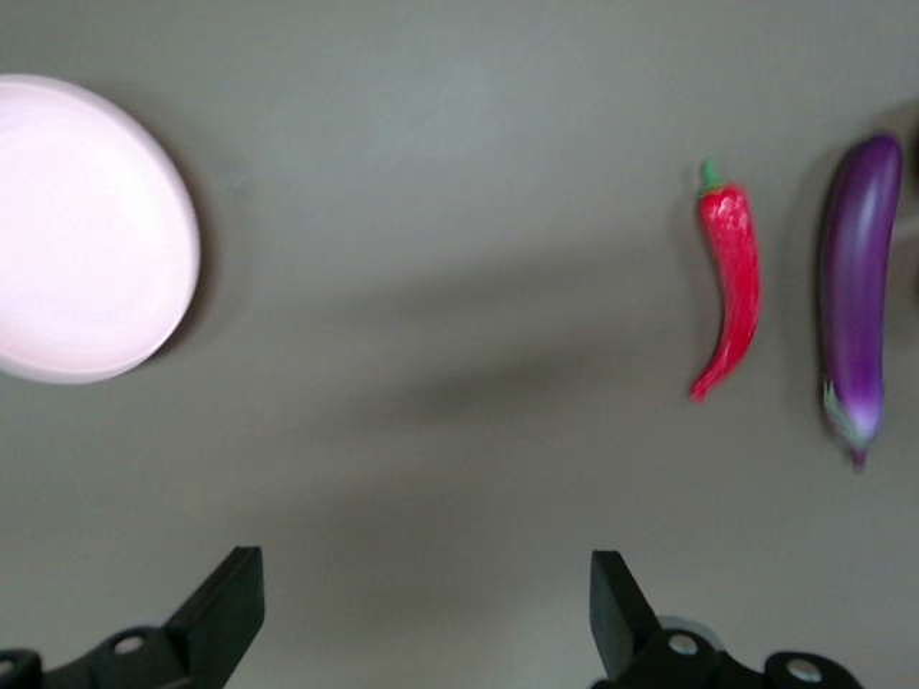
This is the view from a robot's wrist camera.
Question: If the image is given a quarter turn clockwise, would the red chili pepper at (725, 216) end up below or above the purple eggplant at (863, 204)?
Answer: above

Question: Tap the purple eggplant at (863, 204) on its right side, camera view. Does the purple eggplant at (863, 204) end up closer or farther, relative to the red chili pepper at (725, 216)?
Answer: closer

